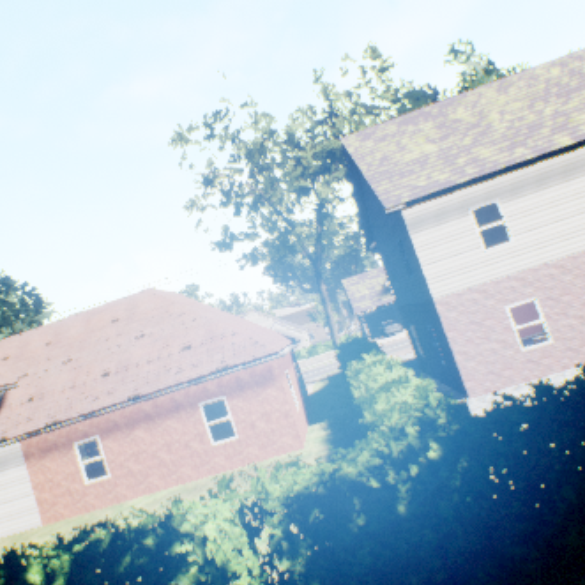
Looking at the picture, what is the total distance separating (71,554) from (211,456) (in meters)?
13.3

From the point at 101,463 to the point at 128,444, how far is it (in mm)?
13095

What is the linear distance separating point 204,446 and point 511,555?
47.2ft

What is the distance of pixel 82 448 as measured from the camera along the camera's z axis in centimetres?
3991

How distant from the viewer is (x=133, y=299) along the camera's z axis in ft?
83.2

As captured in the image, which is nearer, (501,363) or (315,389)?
(501,363)

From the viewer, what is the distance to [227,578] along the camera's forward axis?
23.4 feet

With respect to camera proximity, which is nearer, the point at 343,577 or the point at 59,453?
the point at 343,577

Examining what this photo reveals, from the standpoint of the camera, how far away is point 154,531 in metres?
7.69

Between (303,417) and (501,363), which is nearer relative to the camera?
(501,363)

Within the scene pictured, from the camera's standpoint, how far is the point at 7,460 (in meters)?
20.5

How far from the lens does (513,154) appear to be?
2014cm

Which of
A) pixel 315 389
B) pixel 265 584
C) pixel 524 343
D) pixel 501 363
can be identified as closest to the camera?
pixel 265 584

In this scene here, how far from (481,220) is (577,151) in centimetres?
1002

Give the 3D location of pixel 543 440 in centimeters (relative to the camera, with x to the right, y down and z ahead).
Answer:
(303, 182, 731)

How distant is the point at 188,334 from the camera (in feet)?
72.4

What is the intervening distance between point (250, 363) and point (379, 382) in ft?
21.5

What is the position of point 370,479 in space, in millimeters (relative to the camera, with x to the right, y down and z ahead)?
(915, 2293, 7074)

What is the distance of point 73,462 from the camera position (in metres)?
20.4

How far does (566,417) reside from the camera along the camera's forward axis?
716 cm

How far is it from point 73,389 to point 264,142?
54.8 ft

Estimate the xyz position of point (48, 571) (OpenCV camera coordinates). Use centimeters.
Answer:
(-322, 368, 717)

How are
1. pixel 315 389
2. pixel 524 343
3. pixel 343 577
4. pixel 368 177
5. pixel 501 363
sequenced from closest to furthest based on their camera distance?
1. pixel 343 577
2. pixel 501 363
3. pixel 368 177
4. pixel 524 343
5. pixel 315 389
